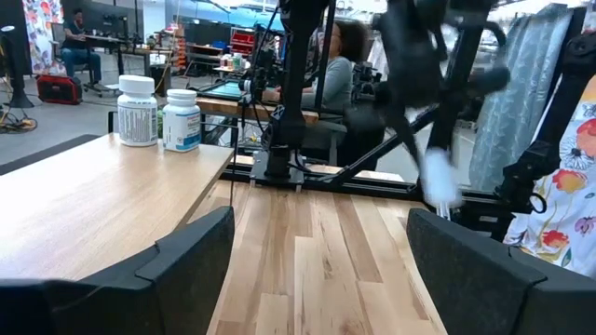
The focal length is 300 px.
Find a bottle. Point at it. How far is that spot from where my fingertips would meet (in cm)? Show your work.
Where the fingertips would meet: pixel (328, 223), depth ≈ 11.0 cm
Bottle: pixel (137, 102), depth ≈ 39.2 cm
Forward = object depth − fingertip depth = 39.2 − 11.0 = 28.2 cm
Right of the fingertips ≈ -22.3 cm
Down from the fingertips ≈ -10.8 cm
Total distance = √(forward² + right² + down²) = √(28.2² + (-22.3)² + (-10.8)²) = 37.5 cm
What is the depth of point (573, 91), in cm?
64.5
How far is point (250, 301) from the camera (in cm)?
38.8
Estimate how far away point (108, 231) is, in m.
0.248
